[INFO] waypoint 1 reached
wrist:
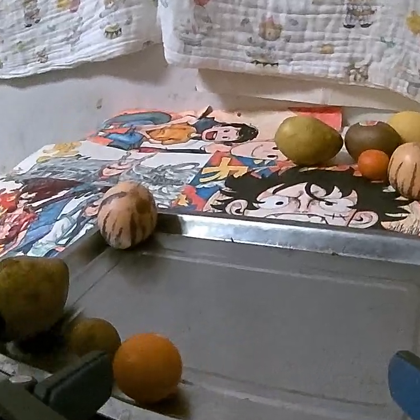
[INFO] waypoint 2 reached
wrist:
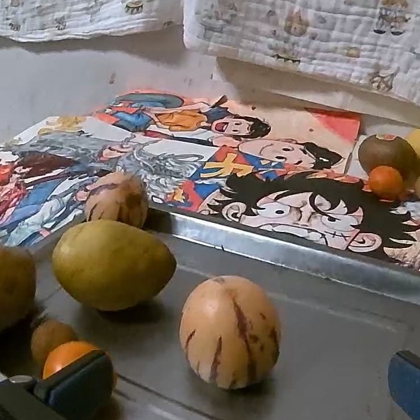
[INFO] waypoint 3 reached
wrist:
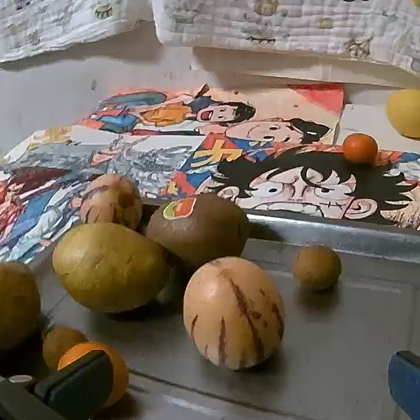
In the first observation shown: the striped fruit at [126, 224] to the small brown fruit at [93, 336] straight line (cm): 12.4
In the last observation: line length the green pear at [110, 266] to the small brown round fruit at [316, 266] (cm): 11.6
